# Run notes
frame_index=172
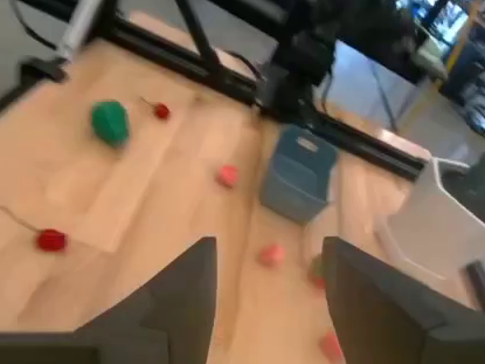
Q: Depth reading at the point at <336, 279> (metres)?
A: 0.095
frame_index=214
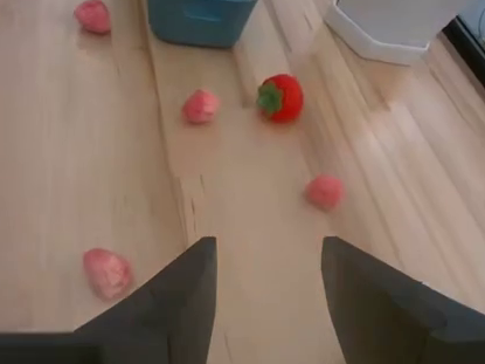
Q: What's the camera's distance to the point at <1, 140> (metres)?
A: 0.263
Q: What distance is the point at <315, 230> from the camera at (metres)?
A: 0.286
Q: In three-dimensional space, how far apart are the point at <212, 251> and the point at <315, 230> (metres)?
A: 0.202
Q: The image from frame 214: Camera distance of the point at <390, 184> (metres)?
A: 0.331
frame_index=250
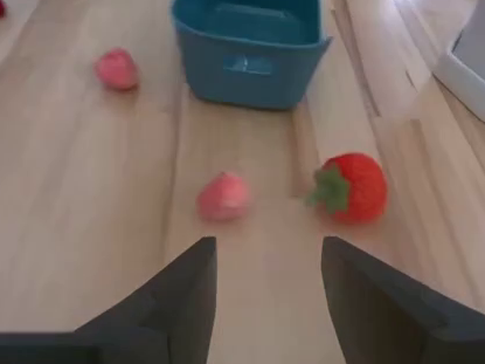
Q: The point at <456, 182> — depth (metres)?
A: 0.248
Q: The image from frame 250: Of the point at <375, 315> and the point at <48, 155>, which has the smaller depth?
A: point at <375, 315>
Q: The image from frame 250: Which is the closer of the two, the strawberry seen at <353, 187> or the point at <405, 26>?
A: strawberry seen at <353, 187>
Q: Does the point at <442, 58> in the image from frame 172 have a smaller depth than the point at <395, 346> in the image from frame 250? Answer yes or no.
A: No
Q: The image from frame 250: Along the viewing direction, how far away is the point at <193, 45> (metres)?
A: 0.229
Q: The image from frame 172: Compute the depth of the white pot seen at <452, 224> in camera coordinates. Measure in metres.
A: 0.487
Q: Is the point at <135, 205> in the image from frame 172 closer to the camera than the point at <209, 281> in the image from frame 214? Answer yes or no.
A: No
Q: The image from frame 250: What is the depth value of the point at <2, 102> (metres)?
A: 0.259
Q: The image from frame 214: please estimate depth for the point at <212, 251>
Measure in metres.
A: 0.096
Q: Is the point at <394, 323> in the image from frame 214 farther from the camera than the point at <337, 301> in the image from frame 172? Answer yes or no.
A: No
